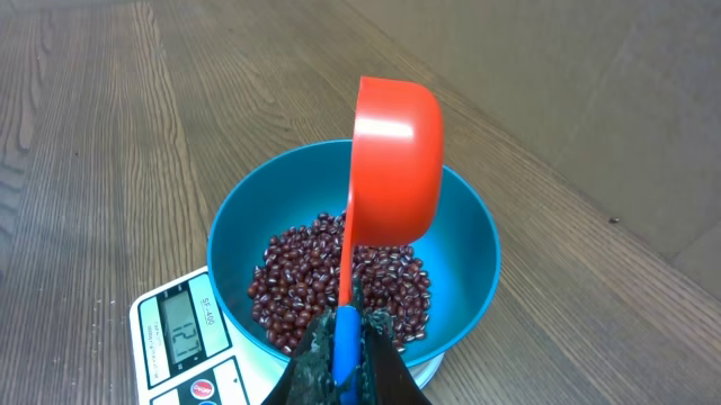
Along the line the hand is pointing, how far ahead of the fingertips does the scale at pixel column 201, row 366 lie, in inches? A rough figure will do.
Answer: ~4 inches.
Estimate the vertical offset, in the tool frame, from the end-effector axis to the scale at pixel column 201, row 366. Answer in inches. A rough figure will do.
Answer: Down: 5 inches.
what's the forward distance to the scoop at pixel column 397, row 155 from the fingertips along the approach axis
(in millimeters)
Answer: ~33 millimeters.
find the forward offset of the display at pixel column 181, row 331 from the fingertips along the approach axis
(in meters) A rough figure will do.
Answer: ~0.12 meters.
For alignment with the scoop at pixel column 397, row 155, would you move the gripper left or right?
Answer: Right.
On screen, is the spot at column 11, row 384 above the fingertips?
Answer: No.
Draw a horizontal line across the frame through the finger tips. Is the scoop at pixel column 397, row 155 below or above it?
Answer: Above.
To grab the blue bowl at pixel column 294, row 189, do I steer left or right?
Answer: Left.
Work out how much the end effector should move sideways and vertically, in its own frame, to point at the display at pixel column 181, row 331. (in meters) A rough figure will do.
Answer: Left: 0.13 meters; down: 0.12 meters.
